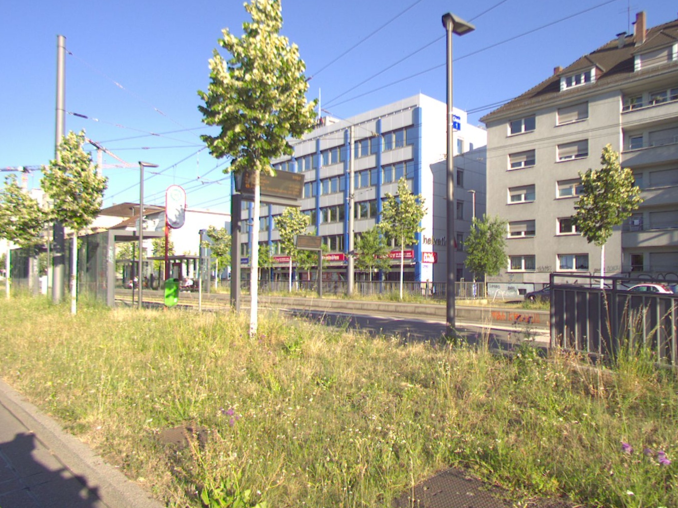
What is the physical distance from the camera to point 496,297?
133ft

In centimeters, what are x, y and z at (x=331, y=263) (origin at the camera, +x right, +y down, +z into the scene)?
(-79, 111, 5688)

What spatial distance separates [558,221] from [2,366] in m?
36.6

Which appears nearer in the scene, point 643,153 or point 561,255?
point 643,153

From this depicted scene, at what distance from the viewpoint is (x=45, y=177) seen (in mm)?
15352

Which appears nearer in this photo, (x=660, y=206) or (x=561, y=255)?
(x=660, y=206)

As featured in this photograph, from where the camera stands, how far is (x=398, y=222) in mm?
25129

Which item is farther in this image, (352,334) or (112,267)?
(112,267)

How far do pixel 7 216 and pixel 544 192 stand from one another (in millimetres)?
33893

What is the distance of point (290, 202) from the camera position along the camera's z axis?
12012 millimetres

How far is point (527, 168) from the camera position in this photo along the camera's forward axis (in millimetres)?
38797

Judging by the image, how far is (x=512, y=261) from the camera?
1574 inches

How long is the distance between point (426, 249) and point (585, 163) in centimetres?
1685

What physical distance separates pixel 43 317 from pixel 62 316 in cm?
94

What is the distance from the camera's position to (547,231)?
122ft

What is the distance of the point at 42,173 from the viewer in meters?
15.3

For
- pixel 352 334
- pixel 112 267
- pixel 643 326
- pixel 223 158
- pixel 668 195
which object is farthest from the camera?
pixel 668 195

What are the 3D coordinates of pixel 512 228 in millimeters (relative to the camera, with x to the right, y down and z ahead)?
(14313, -1991, 39809)

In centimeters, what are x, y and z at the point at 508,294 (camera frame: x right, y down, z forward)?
(1399, 323, 3966)

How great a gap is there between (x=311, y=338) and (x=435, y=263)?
138ft

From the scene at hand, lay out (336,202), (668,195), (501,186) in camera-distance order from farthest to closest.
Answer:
(336,202) > (501,186) > (668,195)

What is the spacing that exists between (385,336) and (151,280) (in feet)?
140

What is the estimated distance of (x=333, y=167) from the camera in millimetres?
57145
